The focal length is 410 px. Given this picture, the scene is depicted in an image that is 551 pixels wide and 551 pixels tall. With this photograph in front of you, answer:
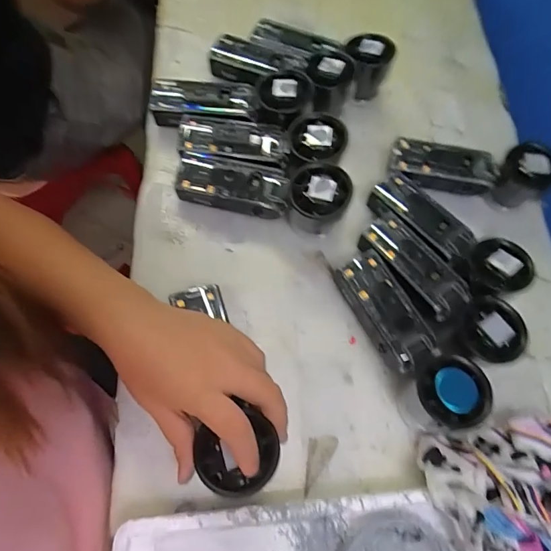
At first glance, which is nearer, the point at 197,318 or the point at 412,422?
the point at 197,318

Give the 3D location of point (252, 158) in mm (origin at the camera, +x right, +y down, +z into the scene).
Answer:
(-23, -115, 407)

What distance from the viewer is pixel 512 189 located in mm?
445

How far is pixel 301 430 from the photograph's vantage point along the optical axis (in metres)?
0.33

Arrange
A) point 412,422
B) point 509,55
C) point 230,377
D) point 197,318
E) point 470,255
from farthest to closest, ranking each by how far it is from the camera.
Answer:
point 509,55 > point 470,255 > point 412,422 > point 197,318 > point 230,377

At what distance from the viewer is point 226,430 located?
257 mm

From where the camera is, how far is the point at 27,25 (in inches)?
24.83

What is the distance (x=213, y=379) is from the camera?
0.27m

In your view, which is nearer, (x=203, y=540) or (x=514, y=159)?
(x=203, y=540)

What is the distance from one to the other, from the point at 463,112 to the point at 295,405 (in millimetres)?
418

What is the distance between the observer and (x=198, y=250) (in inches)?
15.62

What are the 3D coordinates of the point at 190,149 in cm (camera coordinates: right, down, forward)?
(-8.6, -12.6, 41.2)

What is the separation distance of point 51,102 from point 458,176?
614mm

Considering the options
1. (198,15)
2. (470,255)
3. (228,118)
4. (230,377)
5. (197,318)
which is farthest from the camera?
(198,15)

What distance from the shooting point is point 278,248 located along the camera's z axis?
404 mm

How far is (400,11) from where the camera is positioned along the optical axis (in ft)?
2.14

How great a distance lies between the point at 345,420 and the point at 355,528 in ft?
0.26

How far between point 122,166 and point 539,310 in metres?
0.79

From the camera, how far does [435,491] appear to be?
29.7 cm

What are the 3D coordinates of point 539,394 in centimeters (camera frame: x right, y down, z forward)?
(24.5, 11.1, 37.8)

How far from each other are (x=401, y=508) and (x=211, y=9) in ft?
2.08

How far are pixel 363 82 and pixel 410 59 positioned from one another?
0.15m

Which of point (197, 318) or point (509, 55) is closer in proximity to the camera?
point (197, 318)
